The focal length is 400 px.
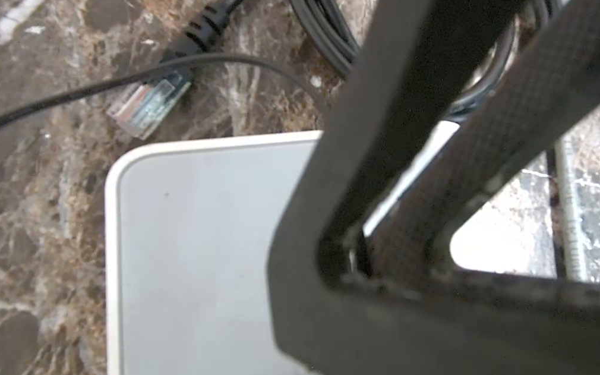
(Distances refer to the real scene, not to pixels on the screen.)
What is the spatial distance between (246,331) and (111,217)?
0.138 ft

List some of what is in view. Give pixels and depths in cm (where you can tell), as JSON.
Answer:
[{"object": "switch", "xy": [199, 278], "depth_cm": 10.6}, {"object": "clear plug", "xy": [148, 106]}]

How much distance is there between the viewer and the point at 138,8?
0.460 ft

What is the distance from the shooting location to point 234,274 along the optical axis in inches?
4.18

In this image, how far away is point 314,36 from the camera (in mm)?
128

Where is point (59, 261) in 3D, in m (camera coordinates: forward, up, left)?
(0.126, -0.019, 0.066)

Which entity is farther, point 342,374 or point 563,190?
point 563,190

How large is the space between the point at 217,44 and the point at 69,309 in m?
0.09

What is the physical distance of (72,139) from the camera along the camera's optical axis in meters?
0.13

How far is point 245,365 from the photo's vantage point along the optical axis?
0.10 metres

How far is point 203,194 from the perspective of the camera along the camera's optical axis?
4.29 inches

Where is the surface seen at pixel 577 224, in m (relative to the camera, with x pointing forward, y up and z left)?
(0.136, -0.013, -0.104)

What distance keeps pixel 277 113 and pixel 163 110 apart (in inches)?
1.38

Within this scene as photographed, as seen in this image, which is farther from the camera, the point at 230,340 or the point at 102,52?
the point at 102,52

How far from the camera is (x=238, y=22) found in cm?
14.2

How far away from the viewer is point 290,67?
0.14m
